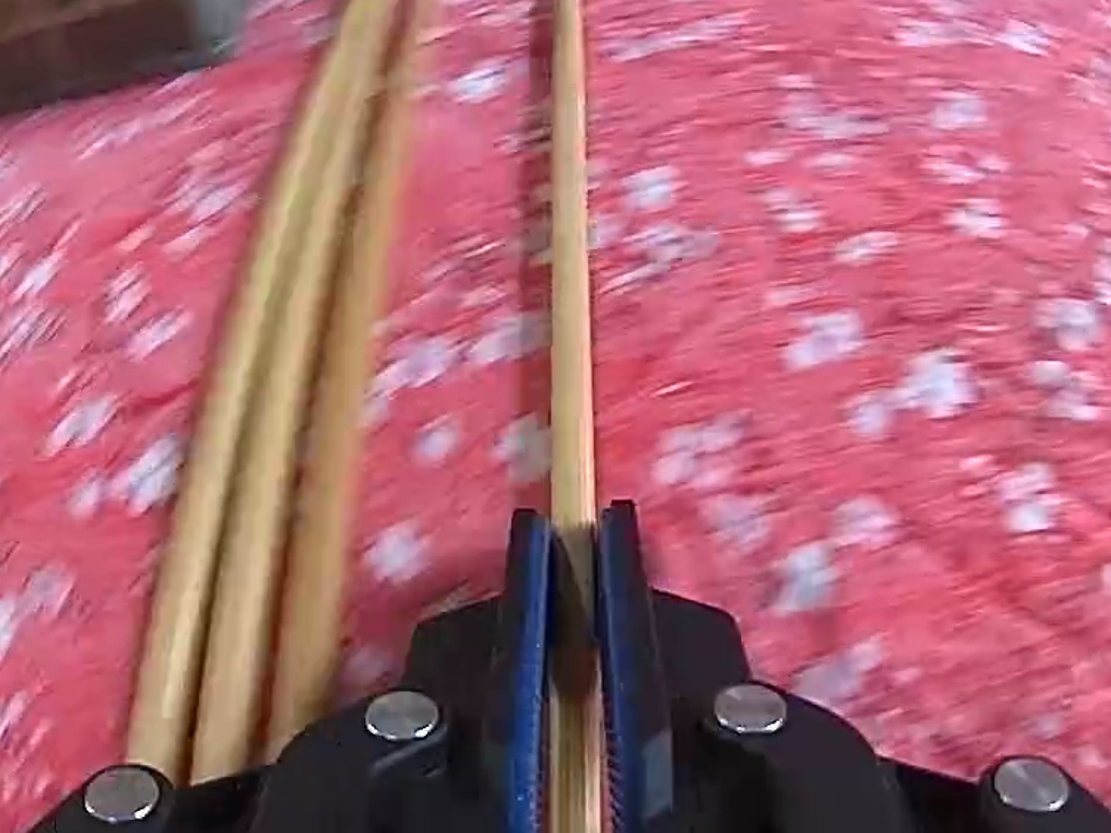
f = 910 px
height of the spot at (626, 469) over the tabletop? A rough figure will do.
0 inches
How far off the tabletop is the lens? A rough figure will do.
5 inches
